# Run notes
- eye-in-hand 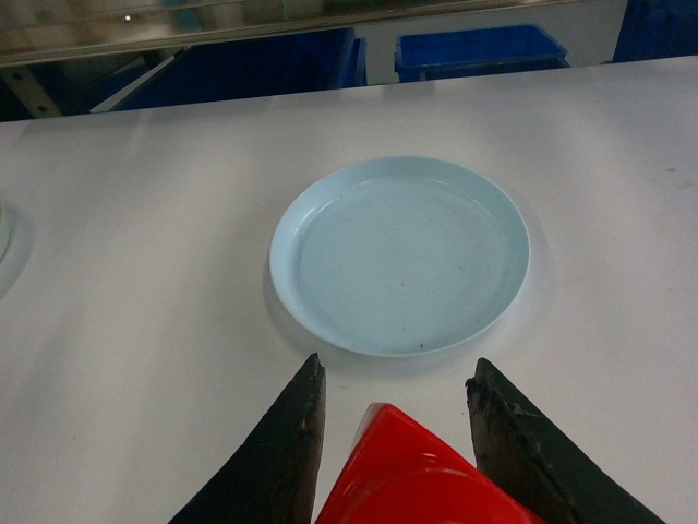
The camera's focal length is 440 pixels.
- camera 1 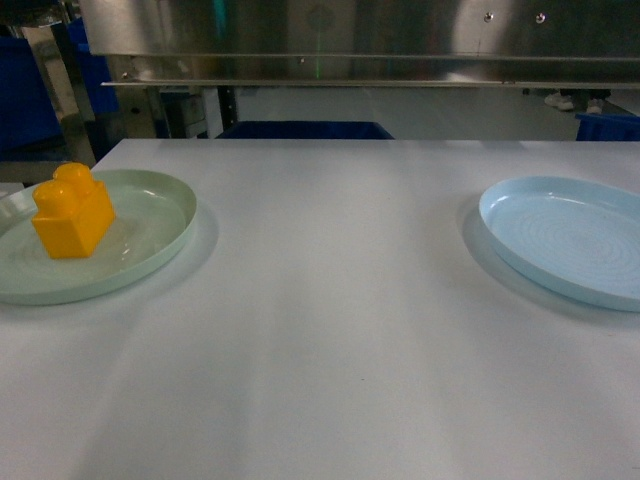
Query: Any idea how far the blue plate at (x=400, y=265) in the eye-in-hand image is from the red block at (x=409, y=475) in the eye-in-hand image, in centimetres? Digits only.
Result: 26
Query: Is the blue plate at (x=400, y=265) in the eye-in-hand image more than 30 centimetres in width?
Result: no
